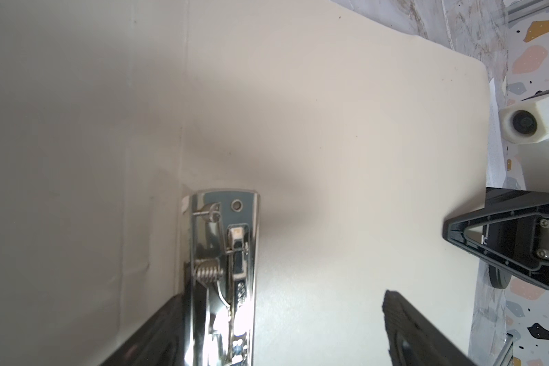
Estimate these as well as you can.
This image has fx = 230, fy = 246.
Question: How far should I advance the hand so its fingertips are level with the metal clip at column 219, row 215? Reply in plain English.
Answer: The remaining forward travel before the fingers are even with the metal clip at column 219, row 215 is 2.4 cm.

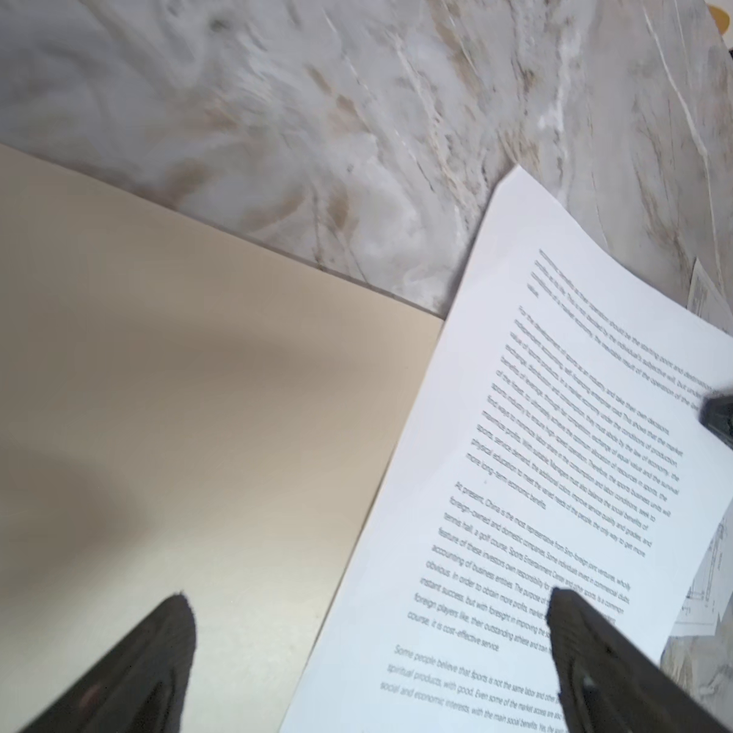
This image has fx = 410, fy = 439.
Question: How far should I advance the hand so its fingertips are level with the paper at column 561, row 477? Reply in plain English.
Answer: The remaining forward travel before the fingers are even with the paper at column 561, row 477 is 11.6 cm.

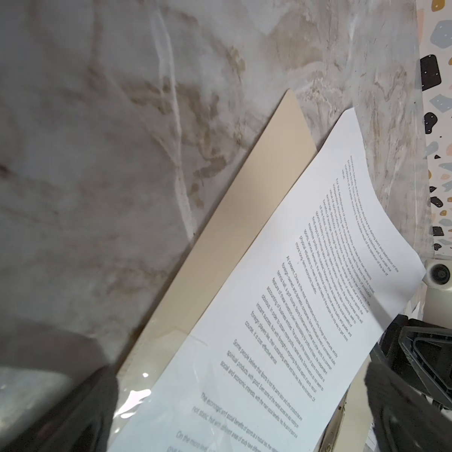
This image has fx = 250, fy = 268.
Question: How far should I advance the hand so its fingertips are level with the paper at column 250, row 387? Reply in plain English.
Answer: The remaining forward travel before the fingers are even with the paper at column 250, row 387 is 4.7 cm.

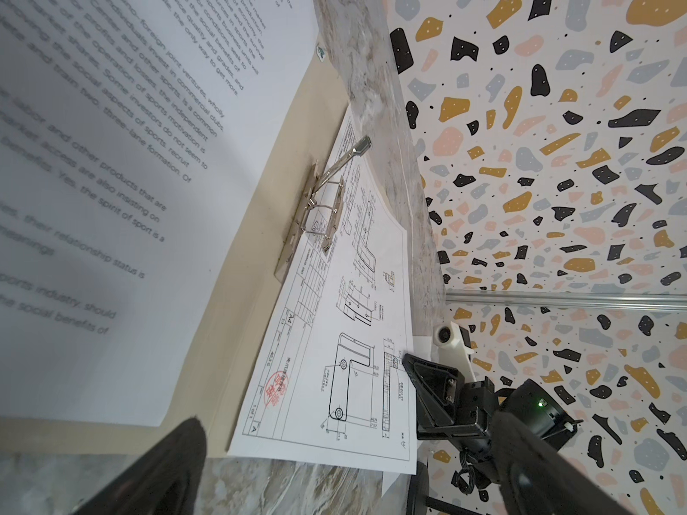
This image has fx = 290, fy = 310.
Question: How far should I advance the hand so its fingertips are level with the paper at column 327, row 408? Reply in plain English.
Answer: The remaining forward travel before the fingers are even with the paper at column 327, row 408 is 11.6 cm.

